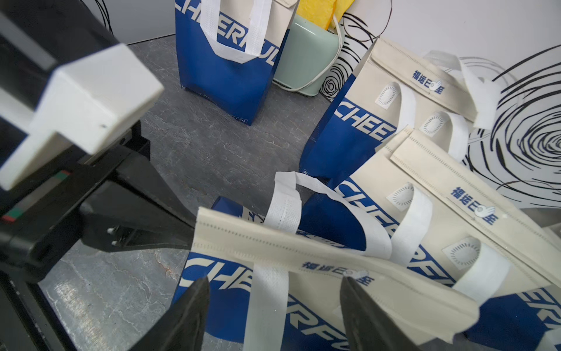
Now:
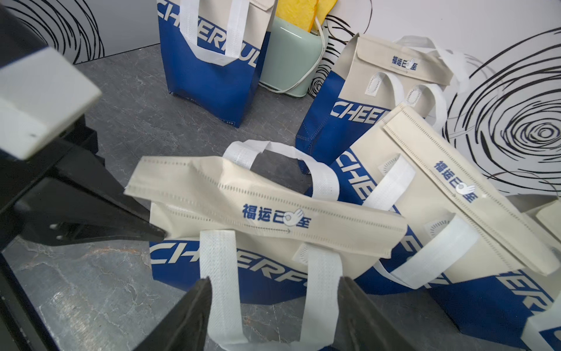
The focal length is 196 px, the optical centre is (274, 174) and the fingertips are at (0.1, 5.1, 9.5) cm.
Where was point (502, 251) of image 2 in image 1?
[530, 270]
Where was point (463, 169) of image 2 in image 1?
[482, 193]
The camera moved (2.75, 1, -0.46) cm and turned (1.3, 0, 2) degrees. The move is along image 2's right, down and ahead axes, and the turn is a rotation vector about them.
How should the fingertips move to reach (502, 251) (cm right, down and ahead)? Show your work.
Match in image 1: (530, 270)
Lens distortion: small
With the camera's turn undone = (530, 270) rotated by (-1.3, 0, -2) degrees = (536, 266)
Parallax in x = 536 - 502 = 34 px
Pixels from centre = 536 - 274 = 262 px
Depth = (focal length · move right - pixels from centre · move ahead) / parallax = (196 · 2.75 - 262 · (-0.46)) / 34 = (539 - (-120.52)) / 34 = 659.52 / 34 = 19.4 cm
Right of the camera ≈ 22.6 cm
Down from the camera ≈ 7.1 cm
Offset = (right, down, depth) - fingertips = (22.6, 7.1, 19.4) - (0.1, 5.1, 9.5) = (22.5, 2.0, 9.9) cm
Between the fingers? no
